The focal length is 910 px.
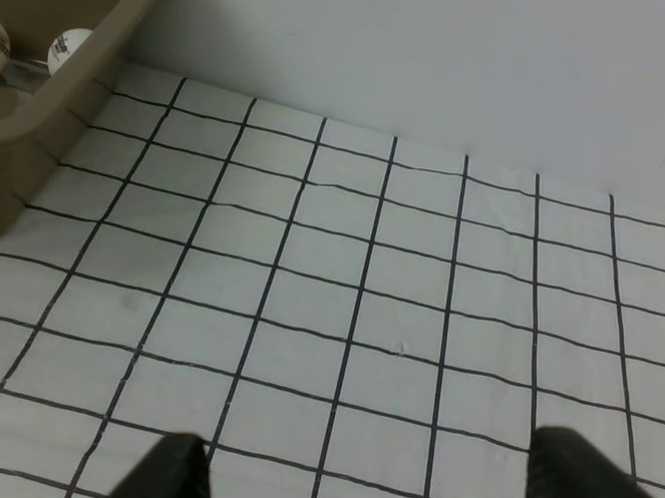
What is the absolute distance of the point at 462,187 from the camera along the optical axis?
566mm

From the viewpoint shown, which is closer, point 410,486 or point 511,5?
point 410,486

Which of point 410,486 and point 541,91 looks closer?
point 410,486

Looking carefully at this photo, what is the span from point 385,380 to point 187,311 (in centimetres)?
10.4

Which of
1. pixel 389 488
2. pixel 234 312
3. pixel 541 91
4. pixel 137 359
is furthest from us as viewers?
pixel 541 91

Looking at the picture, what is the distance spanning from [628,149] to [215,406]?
31.4 cm

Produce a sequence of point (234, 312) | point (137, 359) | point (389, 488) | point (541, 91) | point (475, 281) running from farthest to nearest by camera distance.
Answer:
point (541, 91), point (475, 281), point (234, 312), point (137, 359), point (389, 488)

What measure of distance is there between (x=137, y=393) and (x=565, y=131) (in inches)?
12.36

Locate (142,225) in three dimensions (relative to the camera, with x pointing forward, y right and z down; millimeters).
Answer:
(490, -102, -12)

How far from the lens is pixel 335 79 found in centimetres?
57.8

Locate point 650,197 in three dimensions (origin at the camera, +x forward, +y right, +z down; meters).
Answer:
(0.586, 0.205, -0.033)

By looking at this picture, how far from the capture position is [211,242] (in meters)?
0.489

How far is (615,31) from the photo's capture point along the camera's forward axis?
1.705 ft

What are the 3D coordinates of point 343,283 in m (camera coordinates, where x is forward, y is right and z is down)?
(0.485, 0.006, 0.018)

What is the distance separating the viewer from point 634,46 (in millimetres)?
523

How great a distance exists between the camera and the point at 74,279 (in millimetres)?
452

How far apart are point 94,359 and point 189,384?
4.5cm

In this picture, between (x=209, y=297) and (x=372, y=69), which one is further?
(x=372, y=69)

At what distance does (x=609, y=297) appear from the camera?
51.4 centimetres

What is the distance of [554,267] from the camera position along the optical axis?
525 millimetres

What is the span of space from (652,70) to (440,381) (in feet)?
0.760

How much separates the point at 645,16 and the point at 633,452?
24.2cm

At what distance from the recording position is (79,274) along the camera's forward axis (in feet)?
1.494
